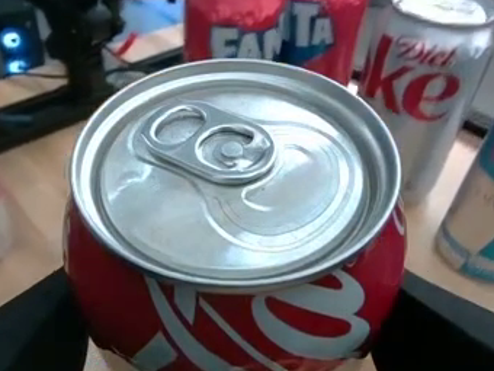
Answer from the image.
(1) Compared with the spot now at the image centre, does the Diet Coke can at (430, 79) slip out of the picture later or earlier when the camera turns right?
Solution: later
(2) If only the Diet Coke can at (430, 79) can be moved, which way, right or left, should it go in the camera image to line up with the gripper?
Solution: left
